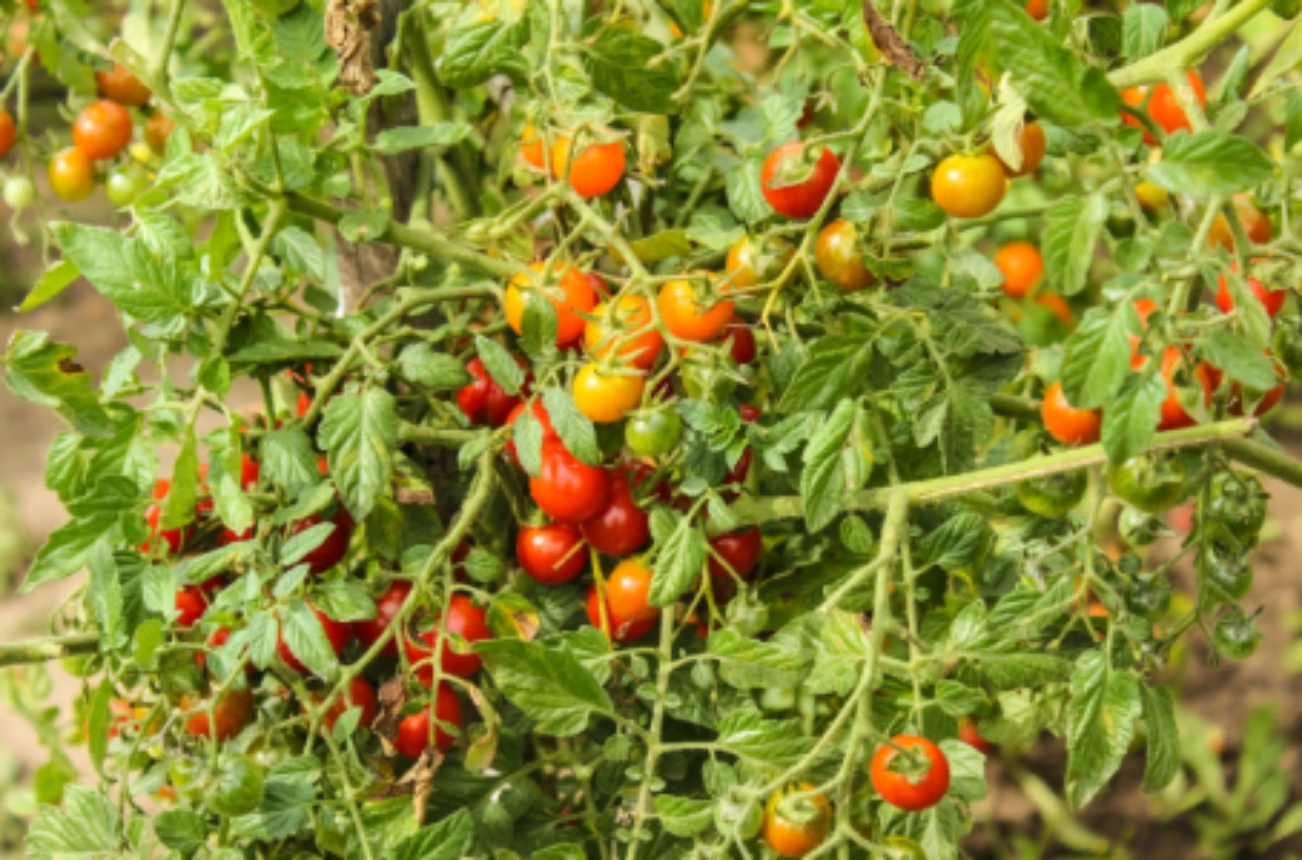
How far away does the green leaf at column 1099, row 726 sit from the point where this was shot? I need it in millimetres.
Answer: About 586 mm
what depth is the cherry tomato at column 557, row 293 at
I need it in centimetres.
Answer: About 62.0 cm
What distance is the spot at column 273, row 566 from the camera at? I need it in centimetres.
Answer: About 63.4 cm
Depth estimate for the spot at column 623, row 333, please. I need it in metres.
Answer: About 0.609 m
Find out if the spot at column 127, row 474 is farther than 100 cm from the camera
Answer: No
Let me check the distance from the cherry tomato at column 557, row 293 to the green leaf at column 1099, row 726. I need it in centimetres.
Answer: About 22.6 cm
